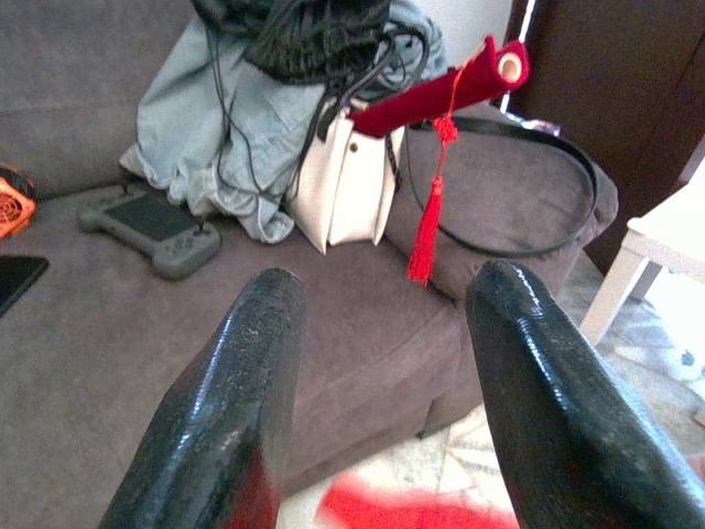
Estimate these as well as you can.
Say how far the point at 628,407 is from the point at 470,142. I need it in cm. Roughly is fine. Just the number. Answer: 60
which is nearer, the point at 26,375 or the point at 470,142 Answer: point at 26,375
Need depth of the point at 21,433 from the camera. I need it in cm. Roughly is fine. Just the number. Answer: 41
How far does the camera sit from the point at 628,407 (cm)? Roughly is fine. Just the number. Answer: 6
